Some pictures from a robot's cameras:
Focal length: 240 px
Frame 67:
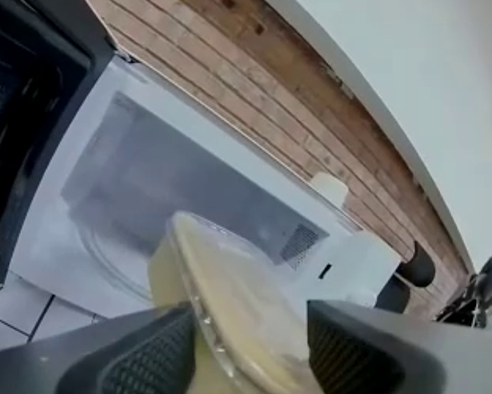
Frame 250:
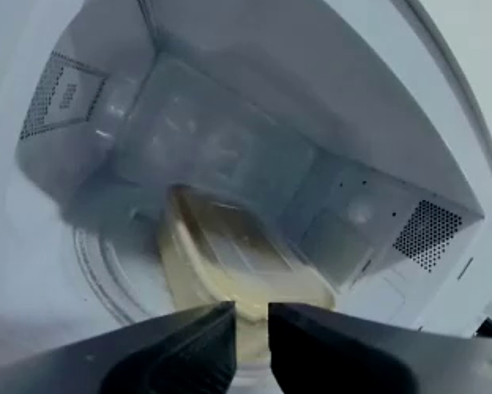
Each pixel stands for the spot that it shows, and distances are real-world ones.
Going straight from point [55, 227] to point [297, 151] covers 325 millimetres.
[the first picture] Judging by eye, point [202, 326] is 97 millimetres from the camera.
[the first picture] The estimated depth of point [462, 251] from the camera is 1326 millimetres.
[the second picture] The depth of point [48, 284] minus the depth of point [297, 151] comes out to -258 millimetres.
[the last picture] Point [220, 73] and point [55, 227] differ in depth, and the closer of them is point [55, 227].
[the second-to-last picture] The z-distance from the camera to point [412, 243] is 1169 millimetres.
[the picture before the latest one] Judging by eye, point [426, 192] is 1018 millimetres from the camera.
